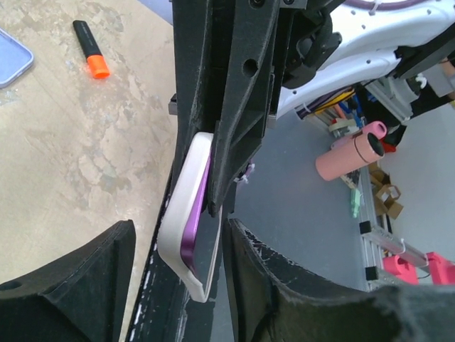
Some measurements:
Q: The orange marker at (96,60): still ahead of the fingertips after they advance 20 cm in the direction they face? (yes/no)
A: Yes.
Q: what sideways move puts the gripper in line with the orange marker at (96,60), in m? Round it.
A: left by 0.15
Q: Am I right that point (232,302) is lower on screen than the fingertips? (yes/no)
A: Yes.
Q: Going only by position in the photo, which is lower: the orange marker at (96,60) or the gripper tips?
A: The gripper tips.
